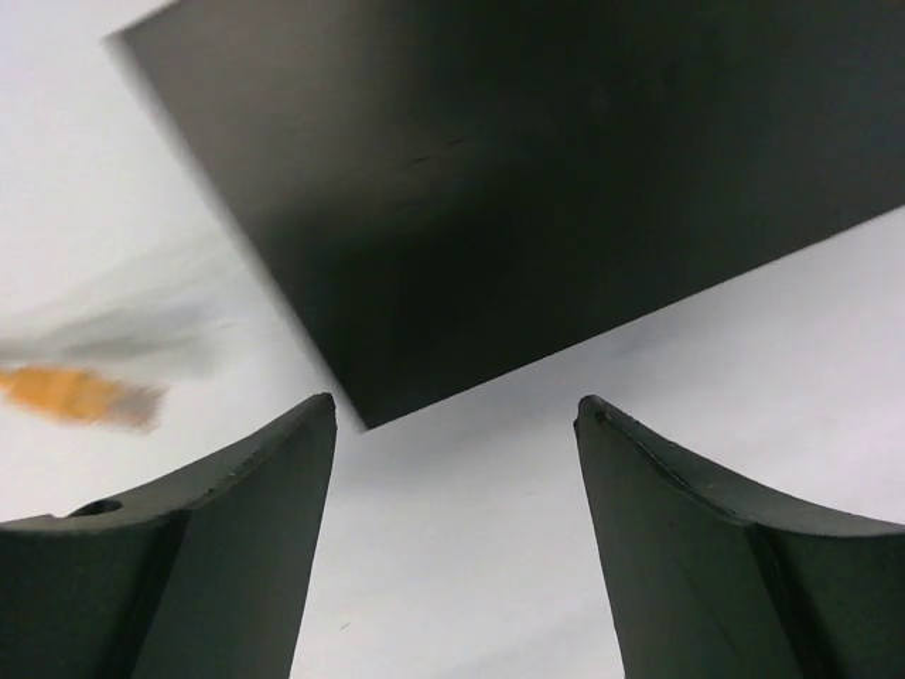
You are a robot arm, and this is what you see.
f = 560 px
the orange plug L/R: left
